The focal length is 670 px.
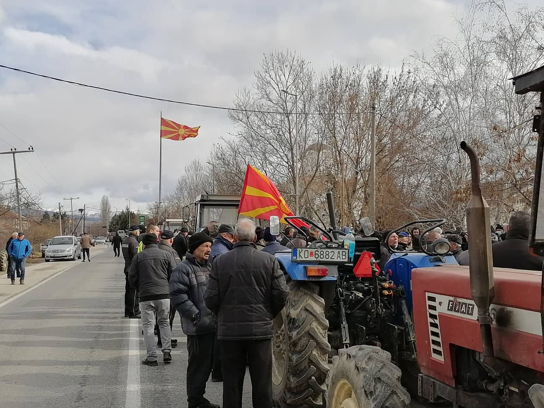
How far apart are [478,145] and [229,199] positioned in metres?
8.27

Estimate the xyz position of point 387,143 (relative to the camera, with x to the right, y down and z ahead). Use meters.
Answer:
(5.39, -2.83, 31.25)

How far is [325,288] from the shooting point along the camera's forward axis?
6412mm

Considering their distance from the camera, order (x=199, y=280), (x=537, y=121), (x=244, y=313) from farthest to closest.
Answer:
1. (x=199, y=280)
2. (x=244, y=313)
3. (x=537, y=121)

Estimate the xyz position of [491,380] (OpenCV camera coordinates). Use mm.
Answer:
(1116, 898, 3412)

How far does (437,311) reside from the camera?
3.70 m

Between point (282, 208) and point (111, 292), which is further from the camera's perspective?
point (111, 292)

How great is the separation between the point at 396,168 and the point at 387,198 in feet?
4.95

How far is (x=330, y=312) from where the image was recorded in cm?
682

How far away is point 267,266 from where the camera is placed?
582 cm

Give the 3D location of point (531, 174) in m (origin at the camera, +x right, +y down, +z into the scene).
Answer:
(6.48, -0.73, 16.70)

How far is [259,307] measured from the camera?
574 cm

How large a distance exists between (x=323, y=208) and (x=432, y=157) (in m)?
7.39

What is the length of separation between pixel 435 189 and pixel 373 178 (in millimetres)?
2636

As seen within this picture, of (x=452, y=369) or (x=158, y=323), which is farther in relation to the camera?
(x=158, y=323)

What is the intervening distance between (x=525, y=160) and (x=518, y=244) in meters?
13.1

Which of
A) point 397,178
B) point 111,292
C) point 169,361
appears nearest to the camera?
point 169,361

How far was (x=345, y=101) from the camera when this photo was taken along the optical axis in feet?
105

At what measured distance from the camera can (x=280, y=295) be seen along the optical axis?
581cm

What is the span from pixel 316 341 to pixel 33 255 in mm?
48820

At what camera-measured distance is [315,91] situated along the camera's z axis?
32.9 m

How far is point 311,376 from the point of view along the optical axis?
20.0 ft

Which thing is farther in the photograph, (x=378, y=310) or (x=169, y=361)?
(x=169, y=361)
